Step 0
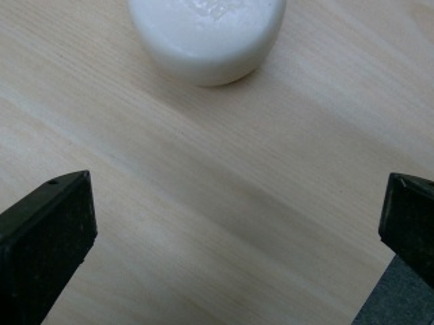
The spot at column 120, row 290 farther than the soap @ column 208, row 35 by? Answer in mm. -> 37 mm
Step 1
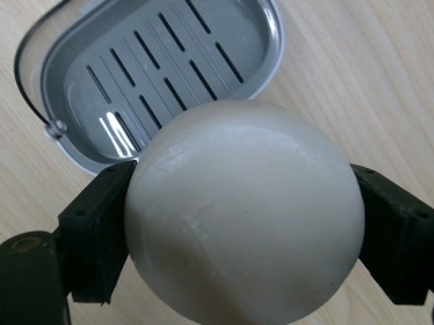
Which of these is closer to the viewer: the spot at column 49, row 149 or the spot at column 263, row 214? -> The spot at column 263, row 214
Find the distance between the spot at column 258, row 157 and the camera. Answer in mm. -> 69 mm
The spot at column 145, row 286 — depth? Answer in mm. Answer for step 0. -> 150 mm
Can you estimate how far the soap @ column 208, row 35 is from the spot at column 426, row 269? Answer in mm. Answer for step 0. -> 102 mm
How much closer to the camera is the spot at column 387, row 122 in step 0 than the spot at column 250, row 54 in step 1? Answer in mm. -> 27 mm
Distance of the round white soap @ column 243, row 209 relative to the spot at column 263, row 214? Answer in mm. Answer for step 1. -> 5 mm
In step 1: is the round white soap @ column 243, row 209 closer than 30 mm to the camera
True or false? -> False
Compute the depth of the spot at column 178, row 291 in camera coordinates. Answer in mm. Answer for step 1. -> 76 mm
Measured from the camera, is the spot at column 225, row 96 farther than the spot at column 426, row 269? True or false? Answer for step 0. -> True
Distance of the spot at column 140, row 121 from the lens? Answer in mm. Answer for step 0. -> 149 mm
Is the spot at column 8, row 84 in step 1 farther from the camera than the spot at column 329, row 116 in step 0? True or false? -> True
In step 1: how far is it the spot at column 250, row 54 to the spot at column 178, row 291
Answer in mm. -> 141 mm
